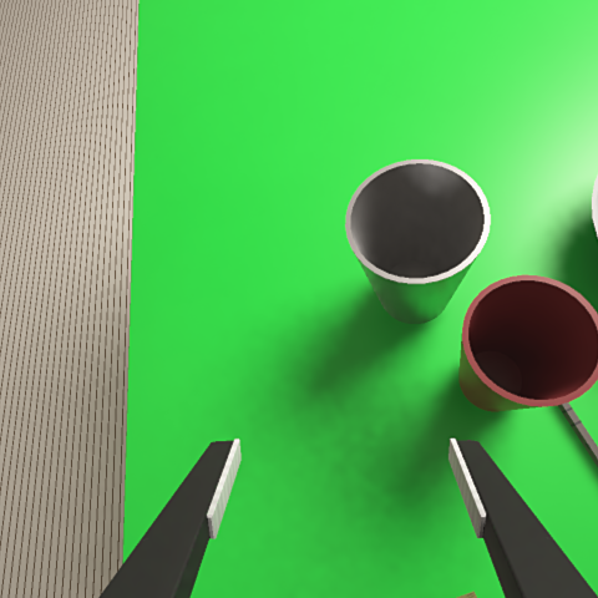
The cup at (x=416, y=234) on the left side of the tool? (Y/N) N.
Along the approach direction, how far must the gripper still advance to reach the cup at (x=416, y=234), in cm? Around 23.4 cm forward.
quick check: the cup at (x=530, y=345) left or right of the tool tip Pretty sure it's right.
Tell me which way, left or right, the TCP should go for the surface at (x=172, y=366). Left, that's it.
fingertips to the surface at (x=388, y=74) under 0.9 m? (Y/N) Y.
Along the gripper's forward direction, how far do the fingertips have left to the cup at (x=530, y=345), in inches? That'd be 6.6 in.
